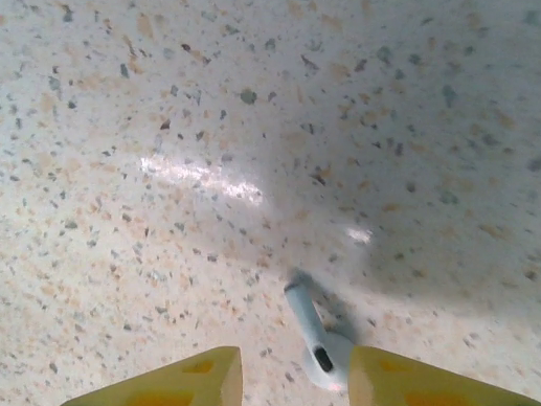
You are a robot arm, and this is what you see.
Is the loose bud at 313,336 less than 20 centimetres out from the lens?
yep
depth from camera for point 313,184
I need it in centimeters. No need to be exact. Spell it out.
ten centimetres
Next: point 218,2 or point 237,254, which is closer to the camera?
point 218,2
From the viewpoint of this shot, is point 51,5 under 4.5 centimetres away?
nope
